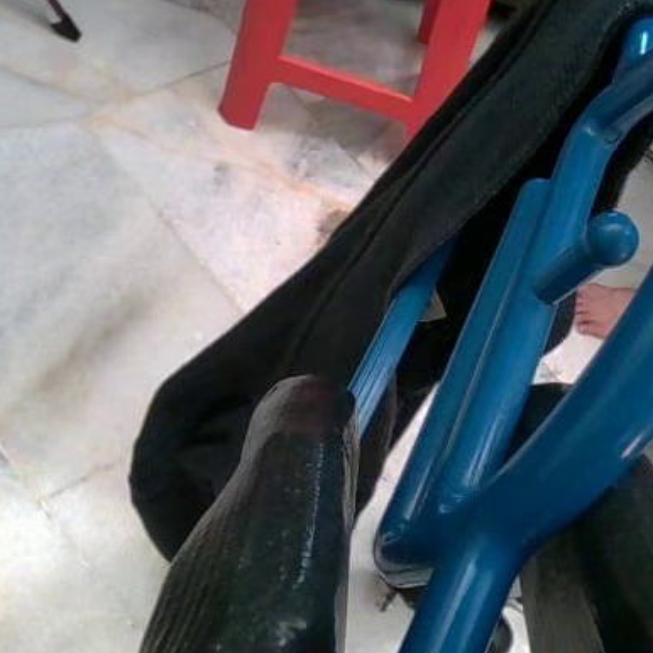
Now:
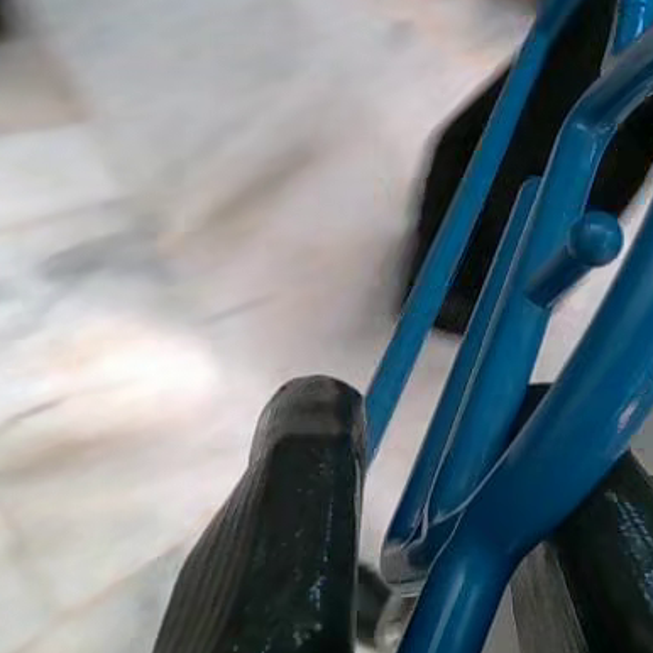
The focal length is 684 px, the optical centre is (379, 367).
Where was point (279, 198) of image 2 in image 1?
[112, 353]
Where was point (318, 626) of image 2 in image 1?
on the gripper
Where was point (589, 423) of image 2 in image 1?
on the gripper
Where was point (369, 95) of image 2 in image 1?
[195, 237]
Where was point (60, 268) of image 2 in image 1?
out of view
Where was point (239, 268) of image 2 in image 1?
[75, 433]
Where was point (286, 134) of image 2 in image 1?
[112, 286]
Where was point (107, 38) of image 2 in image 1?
out of view
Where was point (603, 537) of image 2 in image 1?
on the gripper
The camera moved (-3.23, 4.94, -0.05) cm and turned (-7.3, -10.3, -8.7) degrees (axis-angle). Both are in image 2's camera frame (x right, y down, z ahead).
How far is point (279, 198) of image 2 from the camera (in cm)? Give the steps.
Match in image 1: (112, 353)
Lens distortion: small
Without the rotation = (112, 353) rotated by (7.3, 10.3, 8.7) degrees = (254, 238)
Shift in y = 238 - 198 = 40 px
Pixels from centre = 238 - 367 = -129 px
Depth = (focal length * move down - pixels from centre * move ahead) / shift = (684 * 4.94 - (-129) * (-0.05)) / 40 = (3378.96 - 6.45) / 40 = 3372.51 / 40 = 84.3 cm
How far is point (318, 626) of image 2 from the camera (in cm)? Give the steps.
Match in image 1: it moves with the camera, so can't triangulate
Depth by eye ≈ 5.7 cm
